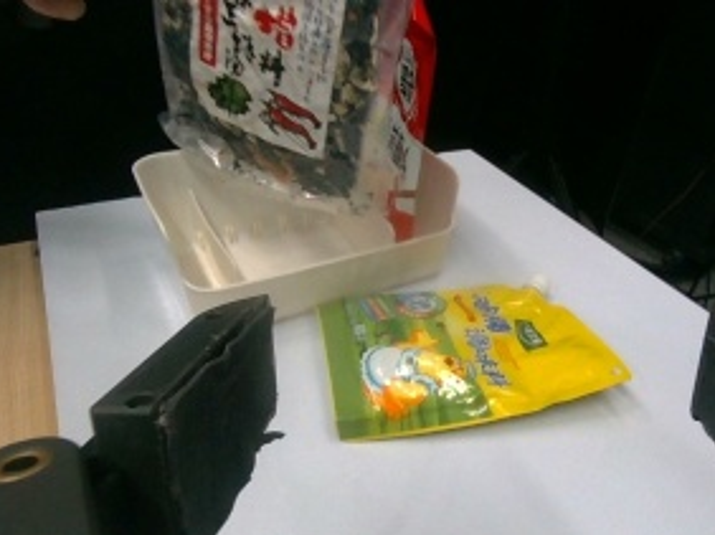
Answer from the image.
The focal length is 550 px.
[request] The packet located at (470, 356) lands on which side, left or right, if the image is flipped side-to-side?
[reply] left
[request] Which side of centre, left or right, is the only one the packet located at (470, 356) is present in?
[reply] right
